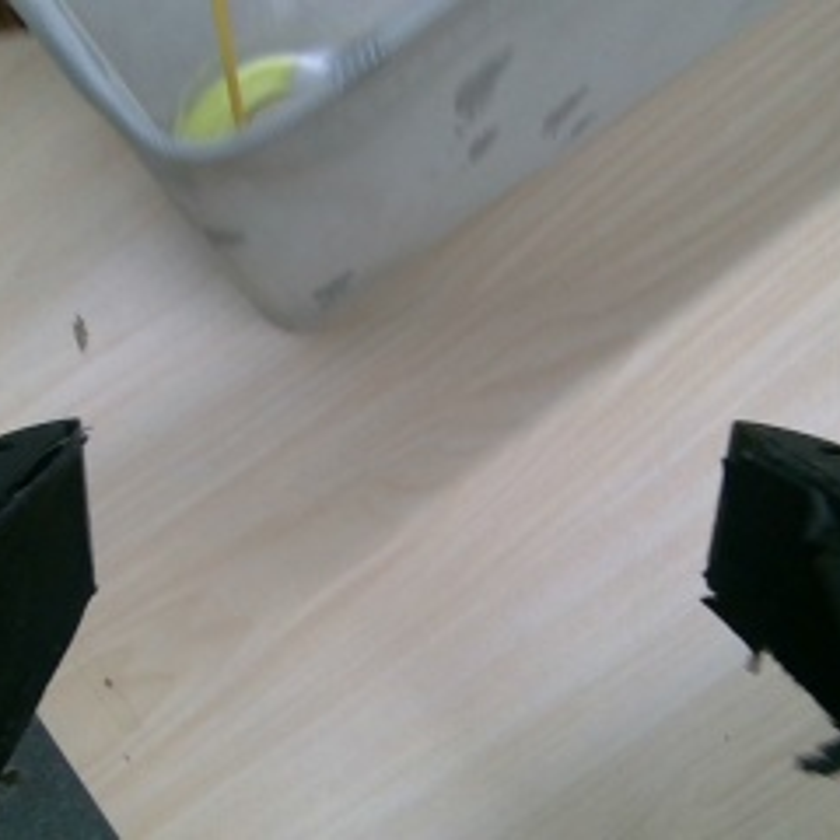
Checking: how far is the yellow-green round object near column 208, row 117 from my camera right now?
Roughly 32.5 cm
